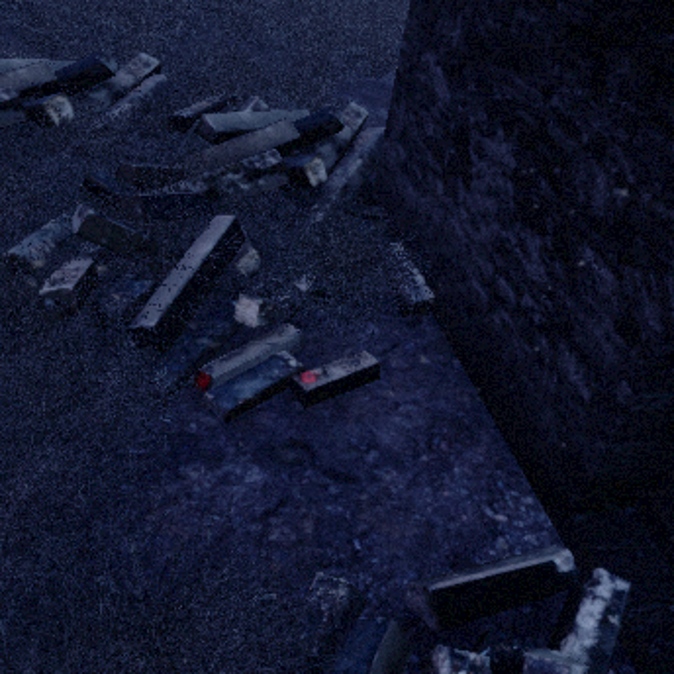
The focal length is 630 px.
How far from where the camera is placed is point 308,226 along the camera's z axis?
475 cm

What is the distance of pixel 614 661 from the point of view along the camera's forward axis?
8.63ft

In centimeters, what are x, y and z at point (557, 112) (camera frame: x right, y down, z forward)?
(107, -109, 286)

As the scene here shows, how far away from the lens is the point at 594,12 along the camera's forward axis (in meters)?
2.55

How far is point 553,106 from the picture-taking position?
289cm

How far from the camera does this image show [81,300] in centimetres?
344

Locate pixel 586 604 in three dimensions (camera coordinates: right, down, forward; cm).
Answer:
(109, 116, 263)

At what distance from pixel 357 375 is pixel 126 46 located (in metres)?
5.08

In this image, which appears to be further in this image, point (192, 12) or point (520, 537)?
point (192, 12)

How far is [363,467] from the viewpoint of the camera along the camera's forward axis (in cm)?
331

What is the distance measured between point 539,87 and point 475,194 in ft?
2.79

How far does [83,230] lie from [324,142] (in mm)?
2520

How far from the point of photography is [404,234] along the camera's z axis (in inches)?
193

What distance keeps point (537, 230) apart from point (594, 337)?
69cm

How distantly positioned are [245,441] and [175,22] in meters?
7.02

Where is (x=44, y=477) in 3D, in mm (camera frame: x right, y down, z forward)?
(-1191, 577, 2867)

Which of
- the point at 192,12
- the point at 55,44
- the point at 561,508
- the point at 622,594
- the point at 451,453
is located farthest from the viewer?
the point at 192,12

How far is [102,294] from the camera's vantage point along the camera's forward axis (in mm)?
3550

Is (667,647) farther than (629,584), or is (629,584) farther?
(629,584)

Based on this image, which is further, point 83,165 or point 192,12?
point 192,12

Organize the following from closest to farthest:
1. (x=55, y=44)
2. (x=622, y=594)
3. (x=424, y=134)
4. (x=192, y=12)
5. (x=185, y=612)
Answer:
(x=185, y=612) → (x=622, y=594) → (x=424, y=134) → (x=55, y=44) → (x=192, y=12)

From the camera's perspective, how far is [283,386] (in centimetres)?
365

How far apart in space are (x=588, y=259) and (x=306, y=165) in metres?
2.60
